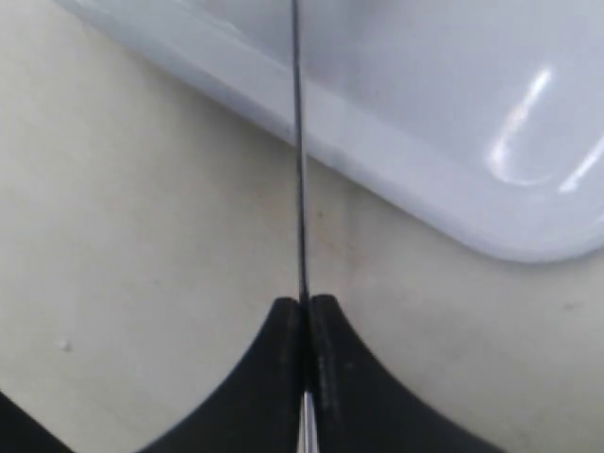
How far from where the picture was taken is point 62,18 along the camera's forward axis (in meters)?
0.144

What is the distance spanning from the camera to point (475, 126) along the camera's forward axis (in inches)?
4.91

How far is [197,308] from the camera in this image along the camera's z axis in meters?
0.155

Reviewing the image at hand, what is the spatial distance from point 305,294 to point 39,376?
0.112 meters

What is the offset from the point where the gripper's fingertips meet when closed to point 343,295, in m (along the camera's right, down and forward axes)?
(0.012, -0.006, 0.024)

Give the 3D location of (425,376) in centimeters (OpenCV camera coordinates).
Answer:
(3.8, 5.2, 14.4)

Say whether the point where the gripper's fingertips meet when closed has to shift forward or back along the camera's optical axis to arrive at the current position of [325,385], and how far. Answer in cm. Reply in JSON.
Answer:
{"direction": "back", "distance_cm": 4.4}

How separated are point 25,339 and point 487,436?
16.2 centimetres

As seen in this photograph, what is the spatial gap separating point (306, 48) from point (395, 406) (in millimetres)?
96

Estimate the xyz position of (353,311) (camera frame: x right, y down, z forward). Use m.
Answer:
(0.016, 0.032, 0.145)

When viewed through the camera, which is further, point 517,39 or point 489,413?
point 489,413

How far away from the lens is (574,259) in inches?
5.07

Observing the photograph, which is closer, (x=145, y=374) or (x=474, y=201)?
(x=474, y=201)

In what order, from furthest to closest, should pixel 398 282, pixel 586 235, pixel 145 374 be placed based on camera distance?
pixel 145 374
pixel 398 282
pixel 586 235

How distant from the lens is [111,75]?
0.145 m

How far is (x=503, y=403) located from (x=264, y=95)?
0.379 ft

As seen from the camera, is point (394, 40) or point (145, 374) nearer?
point (394, 40)

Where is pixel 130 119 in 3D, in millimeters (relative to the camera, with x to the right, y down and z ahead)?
(-53, -28, 146)

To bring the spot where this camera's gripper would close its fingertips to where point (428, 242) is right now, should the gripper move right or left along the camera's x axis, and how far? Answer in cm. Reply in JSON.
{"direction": "right", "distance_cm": 3.6}

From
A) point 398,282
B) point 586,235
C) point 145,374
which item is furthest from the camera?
point 145,374

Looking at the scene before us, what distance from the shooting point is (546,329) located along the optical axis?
13.4cm

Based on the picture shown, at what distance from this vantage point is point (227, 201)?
0.477 feet

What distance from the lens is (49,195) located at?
15.8 cm

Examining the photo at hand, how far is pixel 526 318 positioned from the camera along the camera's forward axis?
0.135 metres

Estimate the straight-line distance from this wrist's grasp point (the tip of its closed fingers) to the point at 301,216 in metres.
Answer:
0.037

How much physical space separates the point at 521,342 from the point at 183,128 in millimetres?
119

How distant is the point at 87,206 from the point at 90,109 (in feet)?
0.104
